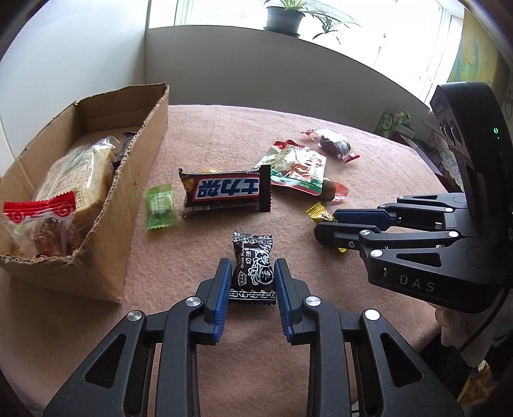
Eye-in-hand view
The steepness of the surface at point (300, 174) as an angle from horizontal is 13°.
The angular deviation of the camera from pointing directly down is 43°.
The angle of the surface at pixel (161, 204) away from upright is 87°.
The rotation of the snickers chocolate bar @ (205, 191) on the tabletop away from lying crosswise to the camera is 19°.
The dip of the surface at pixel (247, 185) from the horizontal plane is 39°.
